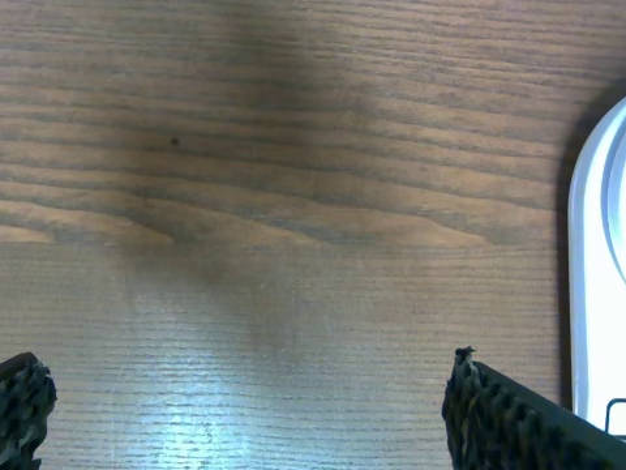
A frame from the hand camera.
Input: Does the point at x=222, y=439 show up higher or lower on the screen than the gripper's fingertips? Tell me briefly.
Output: The point at x=222, y=439 is lower in the 2D image.
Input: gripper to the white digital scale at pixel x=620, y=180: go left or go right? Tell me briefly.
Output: Right, no doubt.
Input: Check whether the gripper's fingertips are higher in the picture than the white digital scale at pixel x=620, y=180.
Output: No.
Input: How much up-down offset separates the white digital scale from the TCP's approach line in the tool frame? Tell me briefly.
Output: Nudge it 1.0 centimetres up.
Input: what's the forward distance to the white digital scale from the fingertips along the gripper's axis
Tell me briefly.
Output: 11.4 centimetres along the approach axis.
